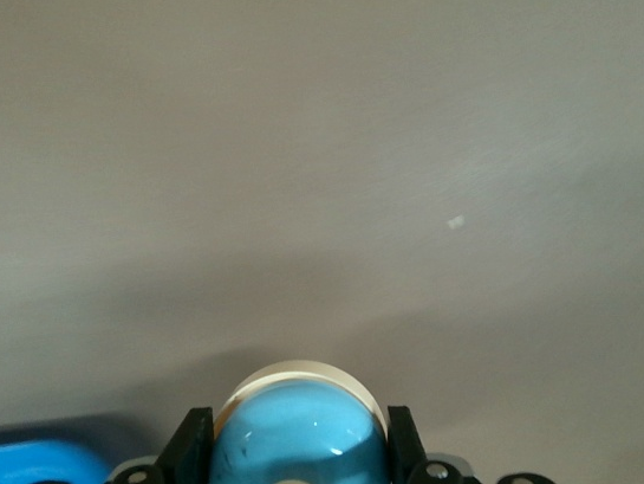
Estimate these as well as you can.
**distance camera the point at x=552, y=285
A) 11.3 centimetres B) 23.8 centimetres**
B

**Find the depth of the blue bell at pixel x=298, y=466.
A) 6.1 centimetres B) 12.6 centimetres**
B

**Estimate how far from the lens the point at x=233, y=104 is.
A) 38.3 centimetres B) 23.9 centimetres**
B

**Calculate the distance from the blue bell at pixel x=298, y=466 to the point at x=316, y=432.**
1.0 centimetres.

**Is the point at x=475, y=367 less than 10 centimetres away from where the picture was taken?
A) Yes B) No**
B

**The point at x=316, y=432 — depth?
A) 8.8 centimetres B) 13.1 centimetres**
B

